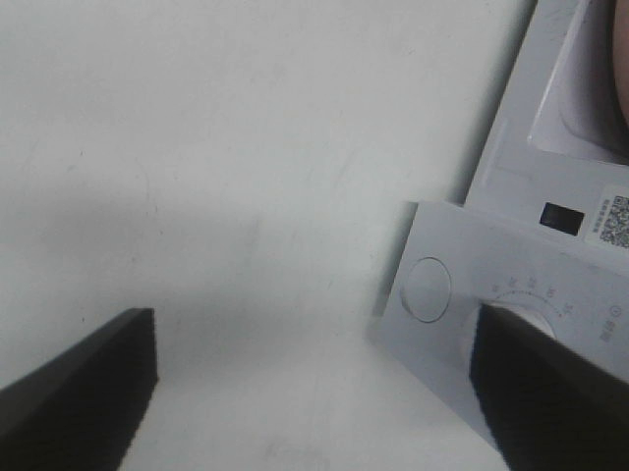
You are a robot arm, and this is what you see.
The TCP must translate sideways to align with the round button, by 67 mm to the right.
Along the gripper's pointing direction, the round button lies ahead of the fingertips by 142 mm.
